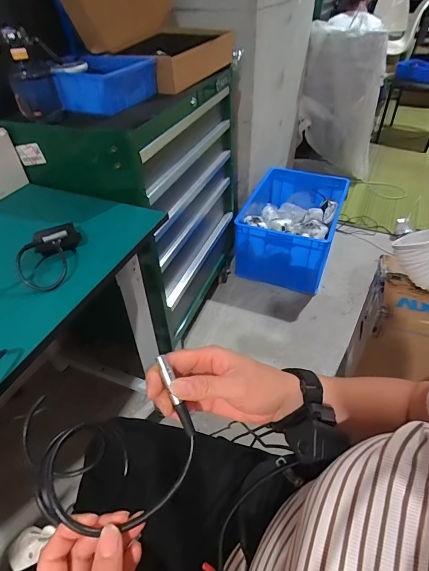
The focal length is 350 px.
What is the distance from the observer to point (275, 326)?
4.795 feet

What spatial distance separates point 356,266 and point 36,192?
1.49 meters

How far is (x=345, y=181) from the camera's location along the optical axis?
1.81 m

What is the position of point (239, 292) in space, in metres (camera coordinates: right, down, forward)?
(0.118, 0.035, 1.655)

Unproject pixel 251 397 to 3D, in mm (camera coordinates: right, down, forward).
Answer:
(33, 98, 303)

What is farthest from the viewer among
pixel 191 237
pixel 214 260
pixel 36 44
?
pixel 214 260

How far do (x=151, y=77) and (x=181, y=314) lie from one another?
34.46 inches

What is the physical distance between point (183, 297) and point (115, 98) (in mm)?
846

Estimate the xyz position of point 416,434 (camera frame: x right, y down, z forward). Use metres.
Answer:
(0.149, 0.110, 0.256)

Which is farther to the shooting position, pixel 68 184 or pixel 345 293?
pixel 345 293

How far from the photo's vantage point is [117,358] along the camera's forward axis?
3.881 feet

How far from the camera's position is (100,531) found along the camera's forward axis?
0.26 meters

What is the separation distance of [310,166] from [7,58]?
7.314ft

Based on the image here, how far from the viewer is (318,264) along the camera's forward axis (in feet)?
4.82

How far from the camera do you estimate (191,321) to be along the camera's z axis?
4.952ft

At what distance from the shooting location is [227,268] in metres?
1.67

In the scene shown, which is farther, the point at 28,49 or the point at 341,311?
the point at 341,311

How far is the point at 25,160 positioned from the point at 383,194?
2.12 metres

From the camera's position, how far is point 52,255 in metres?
0.64

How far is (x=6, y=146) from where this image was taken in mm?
774

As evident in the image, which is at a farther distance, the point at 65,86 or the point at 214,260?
the point at 214,260

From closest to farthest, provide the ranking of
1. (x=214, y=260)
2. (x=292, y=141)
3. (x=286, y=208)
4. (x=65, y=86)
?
(x=65, y=86)
(x=214, y=260)
(x=286, y=208)
(x=292, y=141)

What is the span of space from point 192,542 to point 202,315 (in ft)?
3.61
